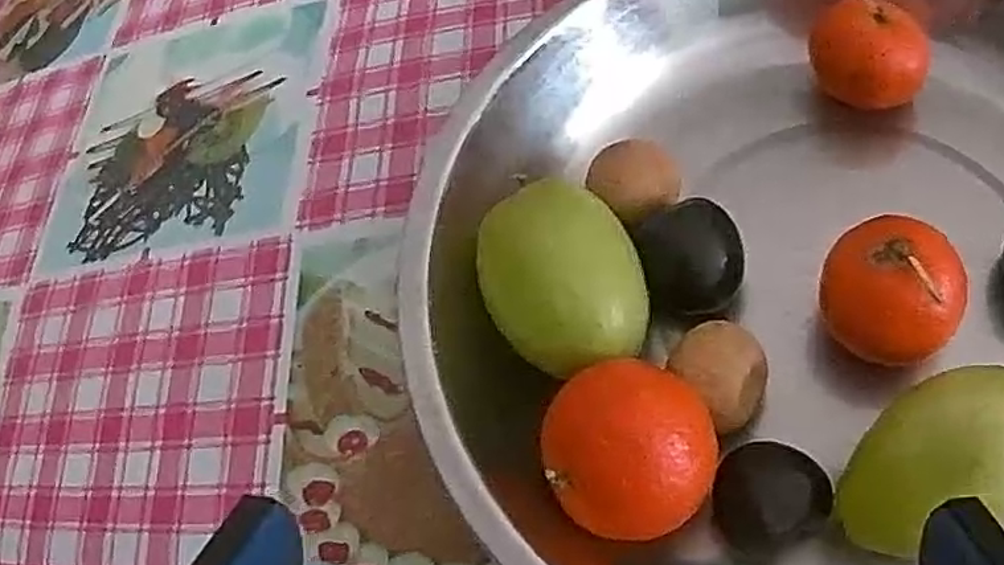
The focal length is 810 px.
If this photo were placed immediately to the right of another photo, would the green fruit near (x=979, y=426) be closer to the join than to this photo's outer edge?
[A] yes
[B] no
B
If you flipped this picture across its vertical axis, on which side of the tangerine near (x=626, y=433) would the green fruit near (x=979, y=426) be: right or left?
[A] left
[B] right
A
